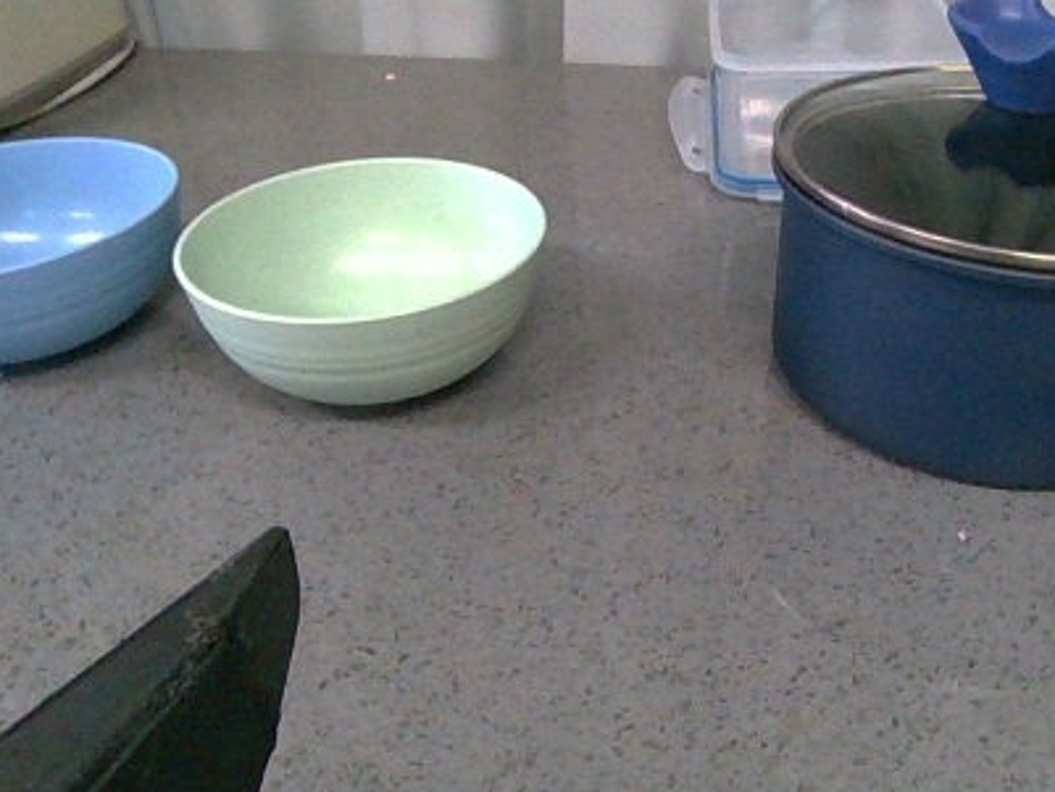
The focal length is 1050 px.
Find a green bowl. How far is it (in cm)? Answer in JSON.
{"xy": [353, 282], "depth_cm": 44.1}
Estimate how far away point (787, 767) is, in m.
0.26
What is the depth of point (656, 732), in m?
0.27
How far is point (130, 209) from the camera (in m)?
0.46
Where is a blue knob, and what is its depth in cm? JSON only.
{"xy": [1032, 59], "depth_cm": 32.7}
